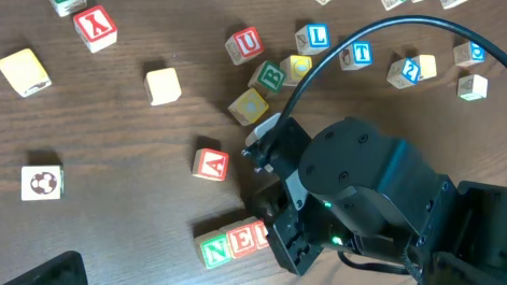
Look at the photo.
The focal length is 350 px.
Suppose the blue-lettered cube located at (404, 72) gets flicked horizontally so it leaves the picture as soon as possible. Does it go left or right? right
If the frame stays fixed, which way must the picture move to put the blue-lettered cube located at (404, 72) in the centre, left or right? left
Which way does the blue-faced cube located at (355, 57) travel if it's shoved inward, toward the photo's middle, left or right? left
If I'm facing the camera, should I look to my left or right of the blue-faced cube located at (355, 57) to find the yellow cube located at (248, 107)? right
After rotating the image 180 degrees, would the blue-faced cube located at (355, 57) be shown lower than the yellow cube located at (248, 107)? yes
